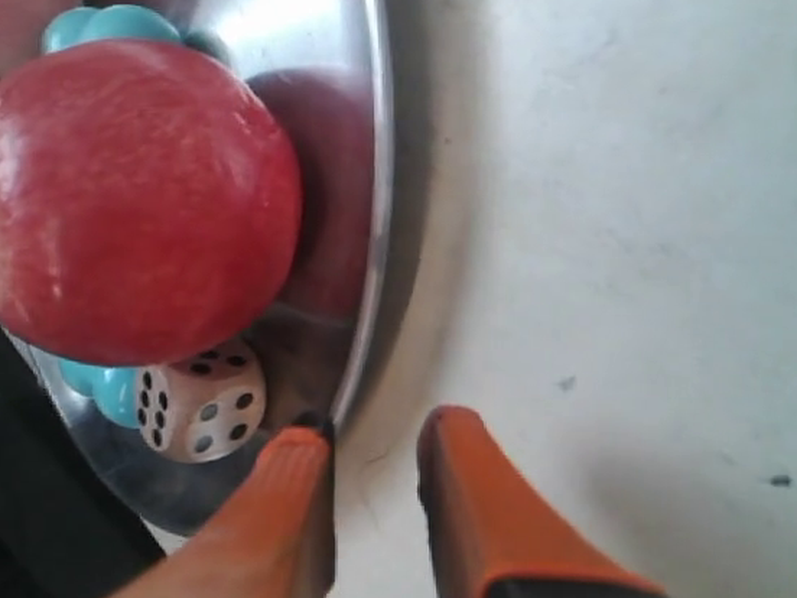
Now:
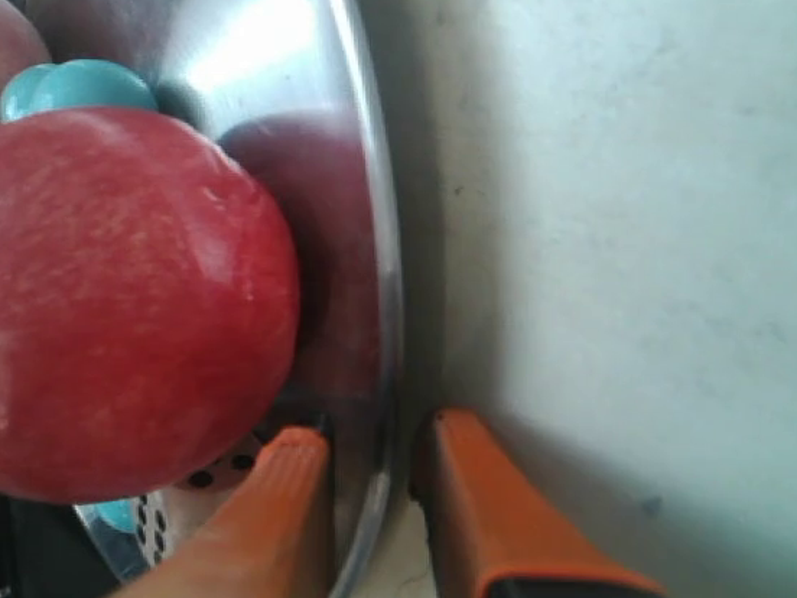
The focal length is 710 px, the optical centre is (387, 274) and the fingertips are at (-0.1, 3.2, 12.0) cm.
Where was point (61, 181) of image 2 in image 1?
[129, 90]
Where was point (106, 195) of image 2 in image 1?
[163, 106]
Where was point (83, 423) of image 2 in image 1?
[130, 281]
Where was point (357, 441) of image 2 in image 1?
[332, 355]
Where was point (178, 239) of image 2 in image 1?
[215, 147]
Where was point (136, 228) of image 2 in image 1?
[185, 135]
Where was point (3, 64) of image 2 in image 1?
[47, 3]
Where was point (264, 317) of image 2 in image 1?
[275, 223]
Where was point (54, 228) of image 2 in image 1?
[123, 126]
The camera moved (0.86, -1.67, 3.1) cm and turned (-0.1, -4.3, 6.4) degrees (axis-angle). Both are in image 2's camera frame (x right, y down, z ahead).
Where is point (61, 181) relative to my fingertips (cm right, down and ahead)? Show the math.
Same point in image 1: (129, 90)
Lens distortion: small
With the camera's turn undone = (129, 90) rotated by (0.1, 4.3, -6.4) degrees = (169, 120)
Shift in x = 169 - 61 = 108 px
Pixels from centre = 169 - 387 = -218 px
Depth = (focal length · move right - pixels from centre · move ahead) / shift = (710 · 0.86 - (-218) · 3.1) / 108 = (610.6 - (-675.8)) / 108 = 1286.4 / 108 = 11.9 cm
Right of the camera = (x - centre x) · depth / focal length = (61 - 387) · 11.9 / 710 = -5.5 cm
Down from the camera = (y - centre y) · depth / focal length = (181 - 274) · 11.9 / 710 = -1.6 cm
Offset = (right, down, depth) - fingertips = (-5.5, -1.6, 11.9) - (-0.1, 3.2, 12.0) = (-5.4, -4.8, -0.1) cm
Between the fingers? no
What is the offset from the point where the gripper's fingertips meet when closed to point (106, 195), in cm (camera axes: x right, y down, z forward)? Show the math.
Same point in image 1: (163, 106)
Lens distortion: small
With the camera's turn undone = (163, 106) rotated by (0.1, 4.3, -6.4) degrees = (203, 131)
Shift in x = 203 - 106 = 97 px
Pixels from centre = 203 - 387 = -184 px
Depth = (focal length · move right - pixels from centre · move ahead) / shift = (710 · 0.86 - (-184) · 3.1) / 97 = (610.6 - (-570.4)) / 97 = 1181 / 97 = 12.2 cm
Right of the camera = (x - centre x) · depth / focal length = (106 - 387) · 12.2 / 710 = -4.8 cm
Down from the camera = (y - centre y) · depth / focal length = (195 - 274) · 12.2 / 710 = -1.4 cm
Offset = (right, down, depth) - fingertips = (-4.8, -1.4, 12.2) - (-0.1, 3.2, 12.0) = (-4.7, -4.6, 0.2) cm
Between the fingers? no
